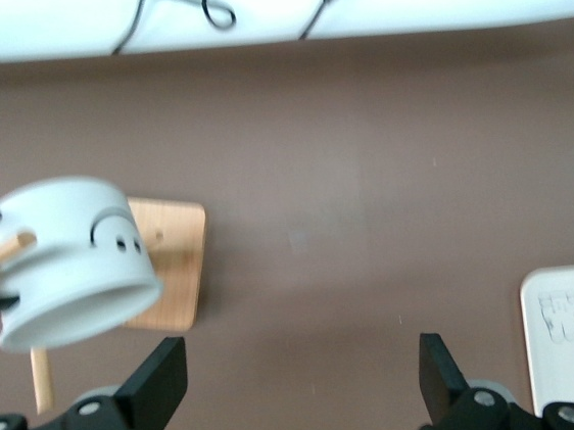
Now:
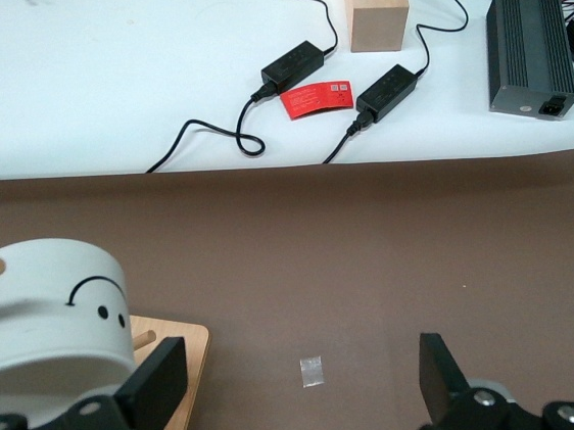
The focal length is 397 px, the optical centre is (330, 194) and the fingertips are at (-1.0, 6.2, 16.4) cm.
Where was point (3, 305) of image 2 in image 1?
[39, 255]
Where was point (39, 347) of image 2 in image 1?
[81, 285]
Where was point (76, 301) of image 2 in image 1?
[96, 242]
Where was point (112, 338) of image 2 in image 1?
[134, 265]
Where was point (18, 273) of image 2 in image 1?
[40, 221]
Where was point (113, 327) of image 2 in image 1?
[132, 255]
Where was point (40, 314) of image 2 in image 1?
[71, 257]
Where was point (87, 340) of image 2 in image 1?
[115, 272]
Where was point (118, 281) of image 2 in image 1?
[123, 206]
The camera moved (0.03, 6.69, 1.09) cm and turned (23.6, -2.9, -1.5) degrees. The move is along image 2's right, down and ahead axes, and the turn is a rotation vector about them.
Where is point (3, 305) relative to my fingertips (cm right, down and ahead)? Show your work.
Match in image 1: (39, 255)
Lens distortion: small
Without the rotation = (39, 255) rotated by (-23.6, 2.9, 1.5) degrees = (22, 430)
Parallax in y = 430 − 305 = 125 px
Pixels from centre = 430 − 194 = 236 px
Depth = (focal length × move down − pixels from centre × move ahead) / parallax = (397 × 6.69 − 236 × 1.09) / 125 = (2655.93 − 257.24) / 125 = 2398.69 / 125 = 19.2 cm
Right of the camera ≈ -16.0 cm
Down from the camera ≈ 5.5 cm
From the fingertips = (right, down, depth) − fingertips = (-16.0, 5.5, 19.2) − (-1.0, 6.2, 16.4) = (-15.0, -0.7, 2.8) cm
Is that point where the fingertips would close? no
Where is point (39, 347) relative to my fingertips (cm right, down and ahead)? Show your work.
Match in image 1: (81, 285)
Lens distortion: small
Without the rotation = (81, 285) rotated by (-23.6, 2.9, 1.5) degrees = (57, 472)
Parallax in y = 472 − 347 = 125 px
Pixels from centre = 472 − 194 = 278 px
Depth = (focal length × move down − pixels from centre × move ahead) / parallax = (397 × 6.69 − 278 × 1.09) / 125 = (2655.93 − 303.02) / 125 = 2352.91 / 125 = 18.8 cm
Right of the camera ≈ -13.9 cm
Down from the camera ≈ 7.4 cm
From the fingertips = (right, down, depth) − fingertips = (-13.9, 7.4, 18.8) − (-1.0, 6.2, 16.4) = (-12.9, 1.2, 2.4) cm
Is that point where the fingertips would close? no
